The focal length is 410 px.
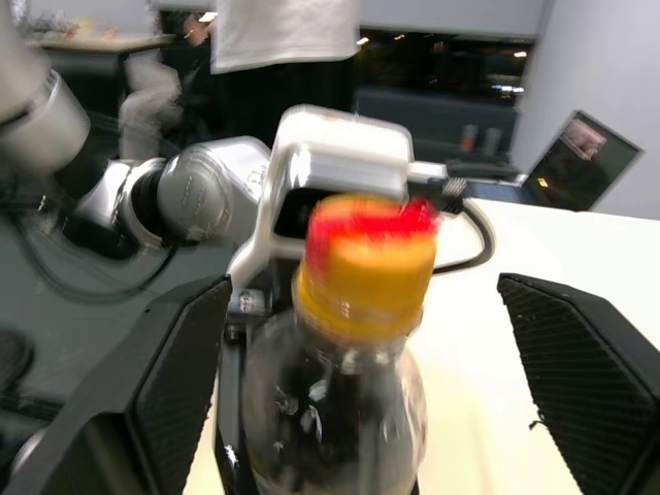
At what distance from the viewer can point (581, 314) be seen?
7.5 cm

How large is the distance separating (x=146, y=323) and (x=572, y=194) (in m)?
0.967

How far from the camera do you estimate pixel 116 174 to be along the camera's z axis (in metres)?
0.300

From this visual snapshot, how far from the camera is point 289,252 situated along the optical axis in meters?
0.148

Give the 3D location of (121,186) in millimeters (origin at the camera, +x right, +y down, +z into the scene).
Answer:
(-150, -45, 295)

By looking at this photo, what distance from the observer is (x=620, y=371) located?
63 mm

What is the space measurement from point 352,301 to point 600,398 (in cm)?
4.5

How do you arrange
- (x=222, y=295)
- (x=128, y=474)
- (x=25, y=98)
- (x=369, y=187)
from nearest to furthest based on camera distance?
(x=128, y=474) < (x=222, y=295) < (x=369, y=187) < (x=25, y=98)

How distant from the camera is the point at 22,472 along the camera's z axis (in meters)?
0.051

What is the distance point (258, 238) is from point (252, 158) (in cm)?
12.9

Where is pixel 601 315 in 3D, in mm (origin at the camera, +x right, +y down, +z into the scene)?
(51, 12, 74)

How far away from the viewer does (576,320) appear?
0.074 metres

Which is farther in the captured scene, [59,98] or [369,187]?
[59,98]

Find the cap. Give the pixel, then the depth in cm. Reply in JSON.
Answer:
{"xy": [362, 268], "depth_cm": 7.8}

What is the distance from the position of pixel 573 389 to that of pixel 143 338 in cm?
7.7

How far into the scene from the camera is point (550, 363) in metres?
0.082

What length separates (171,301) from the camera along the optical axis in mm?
78
